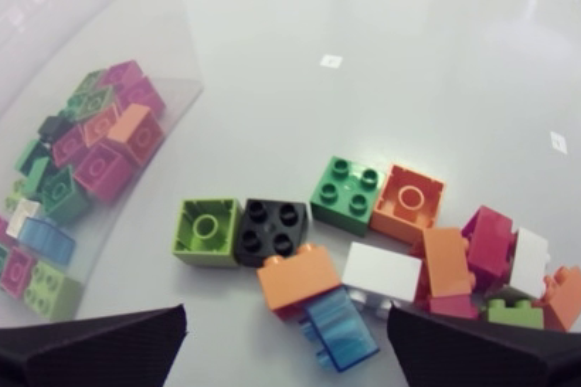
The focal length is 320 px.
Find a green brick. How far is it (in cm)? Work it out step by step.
Position in the image: (349, 192)
Endpoints: (316, 185), (373, 205)
Size in the image = √((373 - 316)² + (205 - 185)²) = 60 px
Real size ≈ 3.1 cm
Distance from the camera = focal length · real size / size in the image = 320 · 3.1 / 60 = 16.5 cm
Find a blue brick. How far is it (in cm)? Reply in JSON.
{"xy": [342, 329], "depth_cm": 12.4}
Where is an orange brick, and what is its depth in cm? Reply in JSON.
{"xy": [296, 277], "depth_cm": 13.5}
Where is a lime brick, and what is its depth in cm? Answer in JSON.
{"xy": [207, 230], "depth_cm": 16.9}
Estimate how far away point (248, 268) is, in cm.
17.2
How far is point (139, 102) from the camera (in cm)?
17.8
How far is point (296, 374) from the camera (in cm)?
14.6
